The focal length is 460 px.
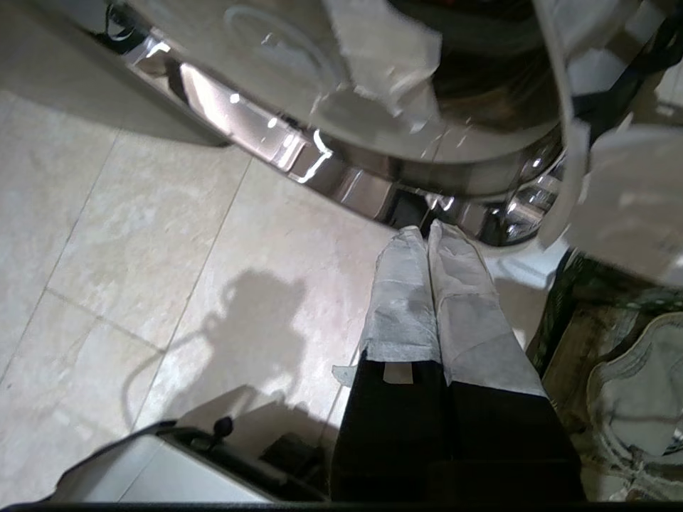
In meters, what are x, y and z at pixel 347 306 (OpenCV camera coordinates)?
(0.012, 0.087, 0.792)

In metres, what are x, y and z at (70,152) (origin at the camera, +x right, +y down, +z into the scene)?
(-0.612, -0.236, 1.102)

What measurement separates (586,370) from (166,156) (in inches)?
34.97

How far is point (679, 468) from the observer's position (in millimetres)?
525

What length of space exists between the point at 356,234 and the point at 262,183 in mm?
224

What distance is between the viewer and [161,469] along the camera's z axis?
1.781ft

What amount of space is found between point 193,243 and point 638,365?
2.586 feet

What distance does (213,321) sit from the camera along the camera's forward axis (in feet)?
2.873

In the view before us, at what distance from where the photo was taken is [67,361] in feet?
3.182

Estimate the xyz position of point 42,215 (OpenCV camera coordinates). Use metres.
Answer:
(-0.663, -0.090, 1.086)

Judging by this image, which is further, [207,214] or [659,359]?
[207,214]

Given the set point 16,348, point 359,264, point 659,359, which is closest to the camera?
point 659,359

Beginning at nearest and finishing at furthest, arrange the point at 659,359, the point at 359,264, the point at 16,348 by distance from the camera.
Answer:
the point at 659,359 < the point at 359,264 < the point at 16,348

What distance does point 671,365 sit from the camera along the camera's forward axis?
54.6 centimetres

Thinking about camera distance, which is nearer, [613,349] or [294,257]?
[613,349]

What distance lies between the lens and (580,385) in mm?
579

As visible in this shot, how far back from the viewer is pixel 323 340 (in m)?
0.793

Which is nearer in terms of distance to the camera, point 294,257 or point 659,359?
point 659,359

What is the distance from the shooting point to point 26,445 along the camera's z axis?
3.157 feet

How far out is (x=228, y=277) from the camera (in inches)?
34.85

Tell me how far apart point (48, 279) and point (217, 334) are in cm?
44.1

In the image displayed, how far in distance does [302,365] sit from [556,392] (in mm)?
412

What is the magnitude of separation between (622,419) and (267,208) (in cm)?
67.5
